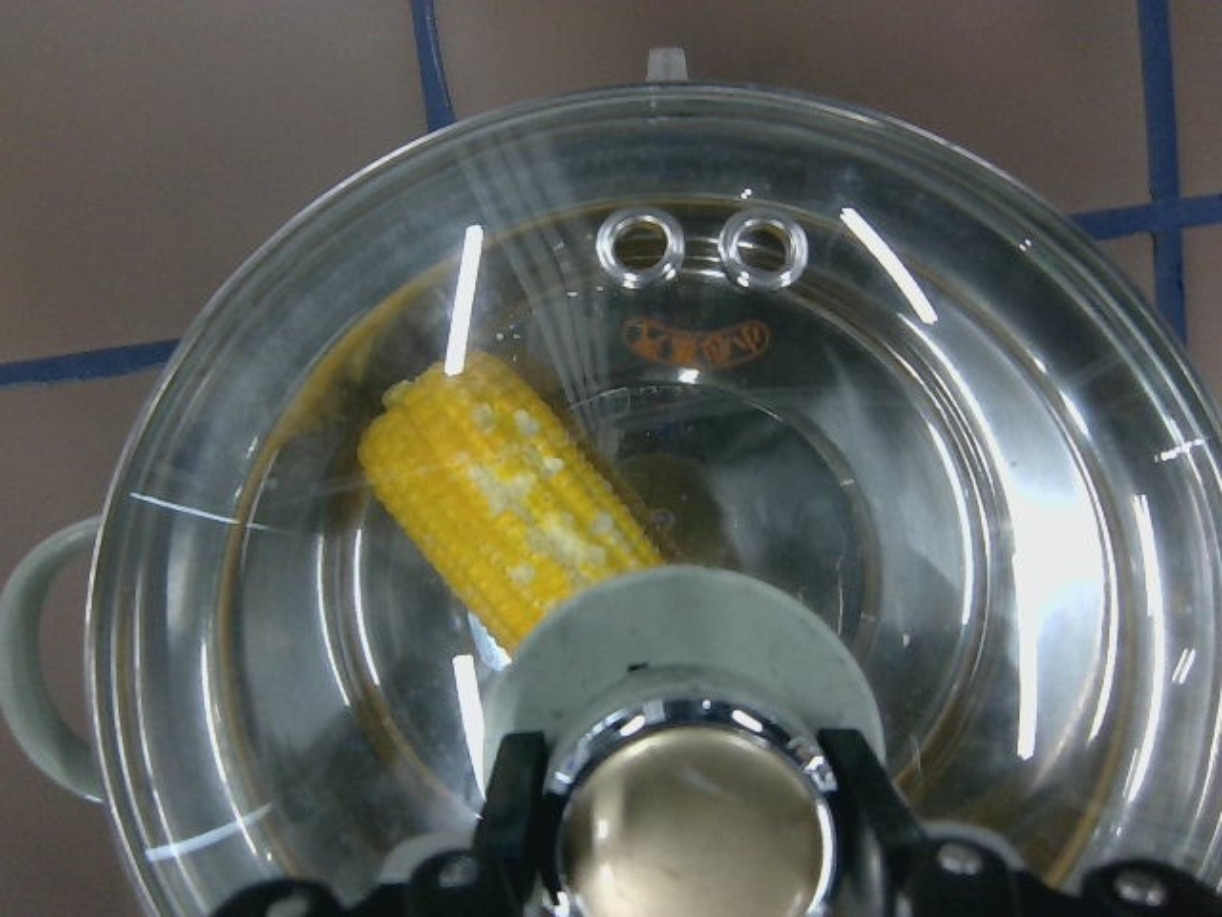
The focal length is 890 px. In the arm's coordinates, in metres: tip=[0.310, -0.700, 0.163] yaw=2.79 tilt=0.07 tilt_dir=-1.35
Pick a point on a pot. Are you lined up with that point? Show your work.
Pot: at (1024, 562)
Where the gripper would land: (680, 778)
Error right in the picture: about 0.089 m
Error up in the picture: about 0.026 m
Picture right, in the arm's axes = (cos(yaw), sin(yaw)) = (cos(2.79), sin(2.79)) = (-0.939, 0.344)
Picture up, in the arm's axes = (-sin(yaw), cos(yaw)) = (-0.344, -0.939)
Move = error right * picture right + error up * picture up = 0.089 * (-0.939, 0.344) + 0.026 * (-0.344, -0.939) = (-0.093, 0.006) m
Target = tip + move = (0.310, -0.700) + (-0.093, 0.006) = (0.217, -0.694) m
Distance to move = sqrt((-0.093)^2 + 0.006^2) = 0.093 m
Lined up (within 0.02 m)? 0.093 >= 0.02, so no
